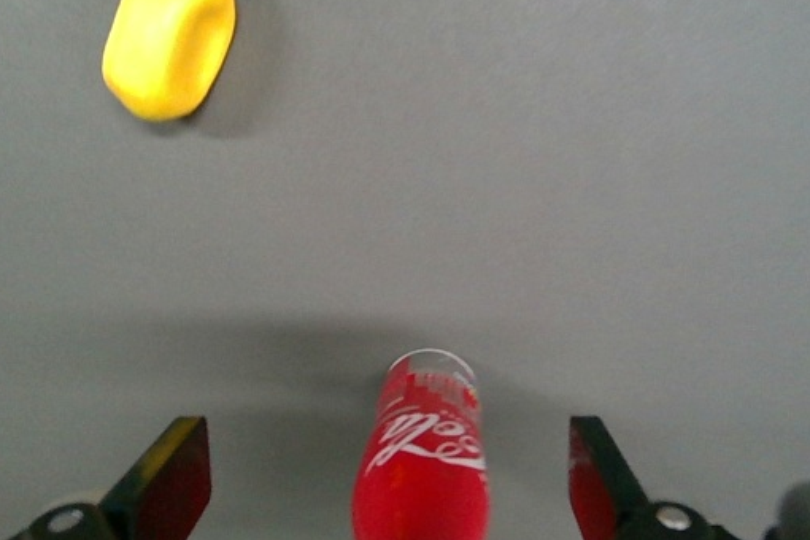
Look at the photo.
Fingertips to the bottle located at 421,496, what's the distance? [centimetres] Reply in plain English.

Estimated at 6 centimeters.

